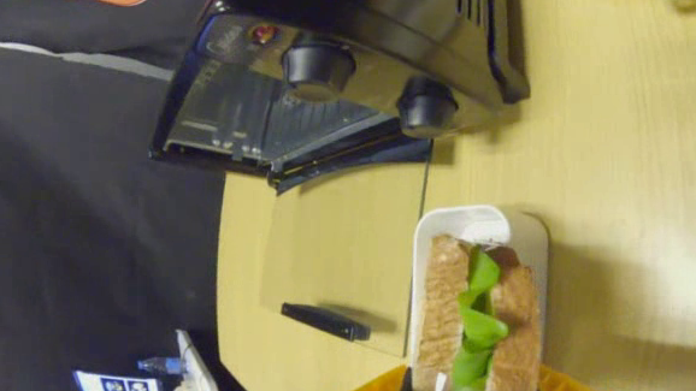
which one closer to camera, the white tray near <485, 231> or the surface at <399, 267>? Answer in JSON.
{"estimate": "white tray near <485, 231>"}
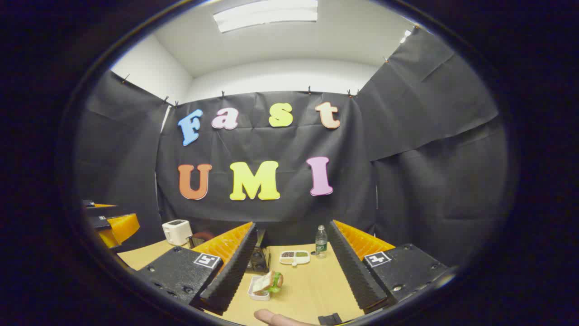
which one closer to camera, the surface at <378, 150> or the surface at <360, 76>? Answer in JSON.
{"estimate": "surface at <378, 150>"}
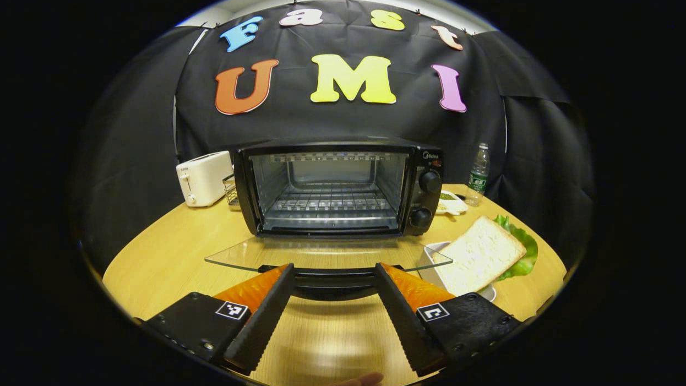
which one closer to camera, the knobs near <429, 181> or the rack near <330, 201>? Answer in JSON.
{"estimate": "knobs"}
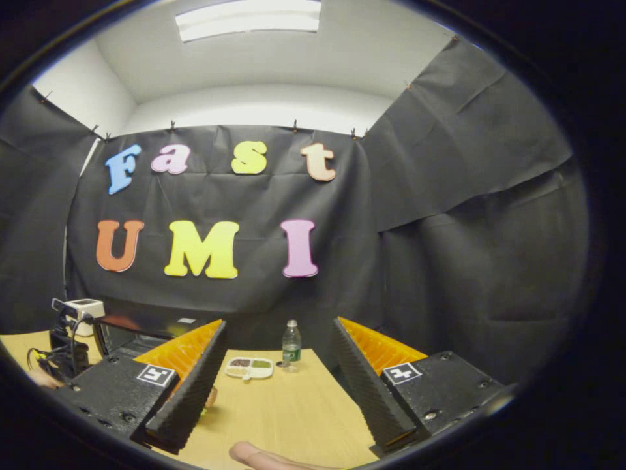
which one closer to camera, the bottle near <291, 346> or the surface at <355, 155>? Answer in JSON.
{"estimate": "bottle near <291, 346>"}
